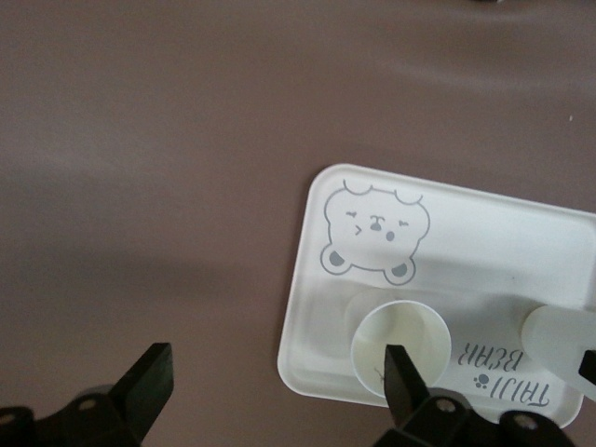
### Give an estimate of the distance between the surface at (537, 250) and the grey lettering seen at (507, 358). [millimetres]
112mm

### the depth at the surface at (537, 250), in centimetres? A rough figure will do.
35cm

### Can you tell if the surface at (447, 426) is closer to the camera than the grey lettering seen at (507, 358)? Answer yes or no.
yes

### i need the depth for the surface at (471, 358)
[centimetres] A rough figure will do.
36cm

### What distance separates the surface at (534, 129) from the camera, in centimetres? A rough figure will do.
35cm

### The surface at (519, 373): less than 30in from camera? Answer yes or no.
yes

